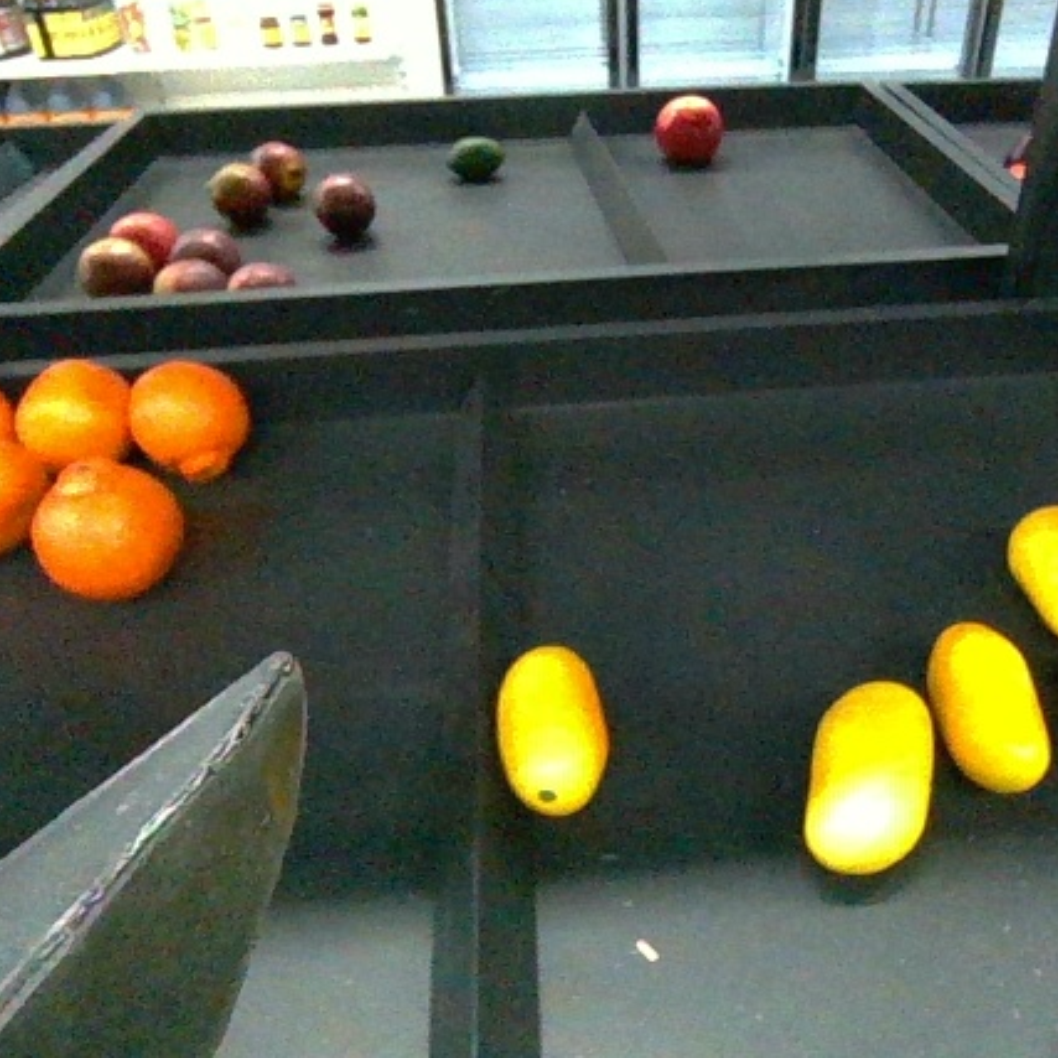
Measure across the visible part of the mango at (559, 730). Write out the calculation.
True size ≈ 6.4 cm
Edge pixels: (496, 730), (608, 730)
Size in pixels = 608 - 496 = 112 px
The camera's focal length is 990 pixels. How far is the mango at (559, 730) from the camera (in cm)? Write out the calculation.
Depth = focal length * true size / size in pixels = 990 * 6.4 / 112 = 56.6 cm
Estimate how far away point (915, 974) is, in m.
0.479
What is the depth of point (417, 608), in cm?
70.0
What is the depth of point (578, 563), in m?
0.743
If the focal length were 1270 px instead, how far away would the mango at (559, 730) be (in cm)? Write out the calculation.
Depth = focal length * true size / size in pixels = 1270 * 6.4 / 112 = 72.6 cm
